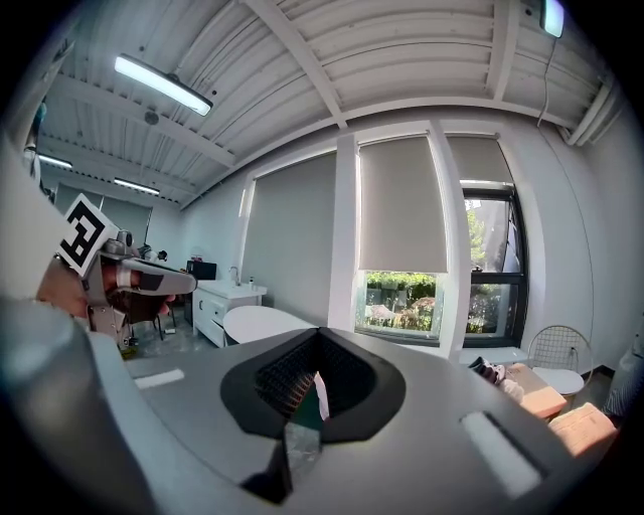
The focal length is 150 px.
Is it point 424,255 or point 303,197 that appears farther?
point 303,197

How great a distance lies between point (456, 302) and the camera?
0.82m

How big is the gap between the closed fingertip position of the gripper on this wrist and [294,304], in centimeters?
163.2

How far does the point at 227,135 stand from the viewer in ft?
5.31

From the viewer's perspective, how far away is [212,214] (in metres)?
2.62

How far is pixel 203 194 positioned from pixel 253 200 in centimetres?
216.3

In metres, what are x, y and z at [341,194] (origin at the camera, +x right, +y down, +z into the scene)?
(0.203, -0.563, 1.368)

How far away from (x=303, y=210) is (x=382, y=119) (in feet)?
4.42

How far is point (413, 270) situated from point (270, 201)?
1.94m

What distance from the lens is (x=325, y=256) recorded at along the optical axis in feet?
5.02

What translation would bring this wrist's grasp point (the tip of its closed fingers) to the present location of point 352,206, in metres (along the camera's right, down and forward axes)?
(0.298, -0.477, 1.197)

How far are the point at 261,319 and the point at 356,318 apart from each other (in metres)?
0.96

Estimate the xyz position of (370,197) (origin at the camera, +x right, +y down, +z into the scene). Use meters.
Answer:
(0.494, -0.550, 1.384)

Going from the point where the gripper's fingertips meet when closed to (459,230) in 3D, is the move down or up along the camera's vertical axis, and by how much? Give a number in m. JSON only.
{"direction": "up", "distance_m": 0.218}

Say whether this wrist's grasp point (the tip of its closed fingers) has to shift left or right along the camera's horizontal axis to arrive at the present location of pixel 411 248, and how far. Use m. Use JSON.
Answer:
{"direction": "right", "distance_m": 0.779}

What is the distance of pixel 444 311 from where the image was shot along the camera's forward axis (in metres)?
1.04

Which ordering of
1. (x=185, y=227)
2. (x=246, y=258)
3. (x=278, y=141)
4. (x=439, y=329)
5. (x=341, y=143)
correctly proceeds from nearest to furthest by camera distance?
(x=439, y=329) → (x=341, y=143) → (x=278, y=141) → (x=246, y=258) → (x=185, y=227)

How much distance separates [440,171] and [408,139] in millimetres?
542

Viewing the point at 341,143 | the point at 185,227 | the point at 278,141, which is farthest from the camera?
the point at 185,227

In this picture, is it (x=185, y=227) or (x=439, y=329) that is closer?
(x=439, y=329)

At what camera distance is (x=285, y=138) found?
1.59m

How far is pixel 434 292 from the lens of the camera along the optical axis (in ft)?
3.88

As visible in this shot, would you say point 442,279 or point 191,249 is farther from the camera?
point 191,249

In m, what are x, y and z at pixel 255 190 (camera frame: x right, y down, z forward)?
(-1.061, -1.033, 2.246)

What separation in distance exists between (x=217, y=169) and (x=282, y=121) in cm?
178.2

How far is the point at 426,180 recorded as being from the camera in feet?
3.75

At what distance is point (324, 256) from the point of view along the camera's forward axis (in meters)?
1.54
